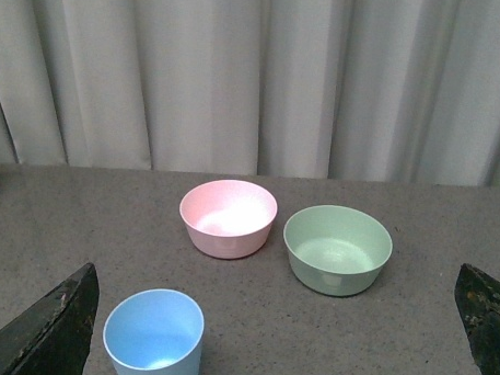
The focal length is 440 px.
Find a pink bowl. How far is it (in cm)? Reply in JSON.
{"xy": [228, 215], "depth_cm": 58.6}
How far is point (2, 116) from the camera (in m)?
0.677
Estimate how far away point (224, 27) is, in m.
0.565
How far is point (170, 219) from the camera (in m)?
0.588
